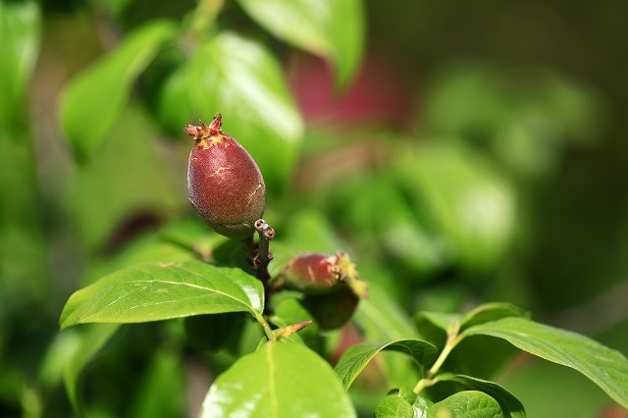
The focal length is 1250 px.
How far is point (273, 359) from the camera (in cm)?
29.0
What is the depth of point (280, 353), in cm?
29.2
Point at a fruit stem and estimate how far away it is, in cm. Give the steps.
Location: (264, 259)
Endpoints: (262, 219), (266, 313)
Apparent size = sqrt((266 - 262)^2 + (313 - 219)^2) = 94 px
Physical size ≈ 2.5 cm
Distance = focal length * physical size / apparent size = 1250 * 2.5 / 94 = 33.2 cm
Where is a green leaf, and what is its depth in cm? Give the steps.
Location: (164, 294)
Endpoints: (66, 304), (260, 285)
Apparent size = sqrt((260 - 66)^2 + (304 - 285)^2) = 195 px
Physical size ≈ 4.9 cm
Distance = focal length * physical size / apparent size = 1250 * 4.9 / 195 = 31.4 cm
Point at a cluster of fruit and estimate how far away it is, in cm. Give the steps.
Location: (243, 214)
Endpoints: (184, 128), (347, 320)
Apparent size = sqrt((347 - 184)^2 + (320 - 128)^2) = 252 px
Physical size ≈ 6.6 cm
Distance = focal length * physical size / apparent size = 1250 * 6.6 / 252 = 32.7 cm
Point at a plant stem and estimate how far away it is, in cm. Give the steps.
Location: (440, 359)
Endpoints: (417, 393), (459, 324)
Apparent size = sqrt((459 - 417)^2 + (393 - 324)^2) = 81 px
Physical size ≈ 2.2 cm
Distance = focal length * physical size / apparent size = 1250 * 2.2 / 81 = 34.0 cm
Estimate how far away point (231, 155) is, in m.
0.320
